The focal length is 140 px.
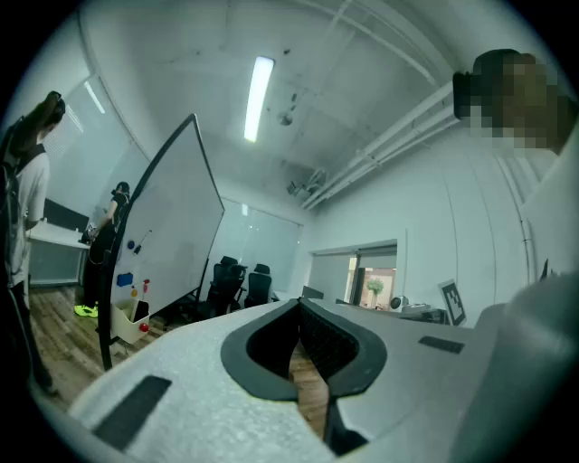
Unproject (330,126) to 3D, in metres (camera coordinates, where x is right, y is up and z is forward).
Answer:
(0.629, 1.819, 1.965)

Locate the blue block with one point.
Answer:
[124,280]

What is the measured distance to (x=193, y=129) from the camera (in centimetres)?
42.6

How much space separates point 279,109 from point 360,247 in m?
2.65

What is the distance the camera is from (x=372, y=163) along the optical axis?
1600mm

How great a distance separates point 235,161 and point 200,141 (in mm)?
3030

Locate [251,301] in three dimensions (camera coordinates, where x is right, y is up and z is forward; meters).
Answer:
(-0.786, -1.283, 2.296)

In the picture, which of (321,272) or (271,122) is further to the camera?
(321,272)

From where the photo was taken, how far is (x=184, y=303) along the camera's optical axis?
1.41 metres

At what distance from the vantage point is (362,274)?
1.90 metres

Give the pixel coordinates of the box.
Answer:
(126, 321)

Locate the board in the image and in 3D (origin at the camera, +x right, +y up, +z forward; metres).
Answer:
(172, 226), at (-0.602, 0.027, 0.548)

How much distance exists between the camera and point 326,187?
8.365ft

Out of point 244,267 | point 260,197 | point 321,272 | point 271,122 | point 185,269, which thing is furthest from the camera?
point 260,197

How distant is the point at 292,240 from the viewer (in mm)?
3293

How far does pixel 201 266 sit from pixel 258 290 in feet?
5.41

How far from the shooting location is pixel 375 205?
70.85 inches

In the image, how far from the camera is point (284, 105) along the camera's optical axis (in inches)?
69.83

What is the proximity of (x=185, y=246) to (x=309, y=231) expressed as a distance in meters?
2.97

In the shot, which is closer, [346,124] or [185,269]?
[185,269]
